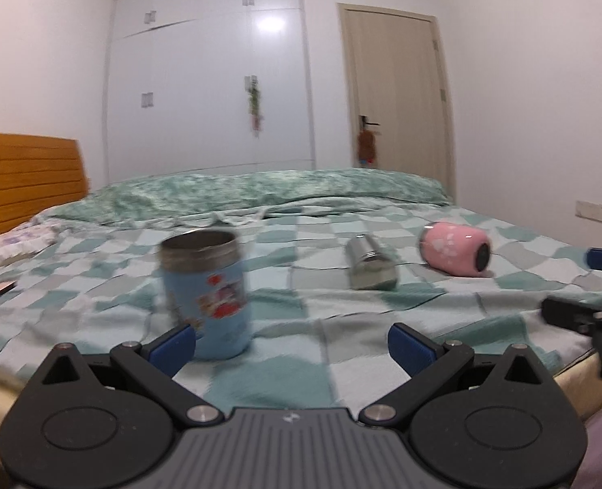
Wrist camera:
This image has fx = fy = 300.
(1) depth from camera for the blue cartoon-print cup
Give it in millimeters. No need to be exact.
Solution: 242 mm
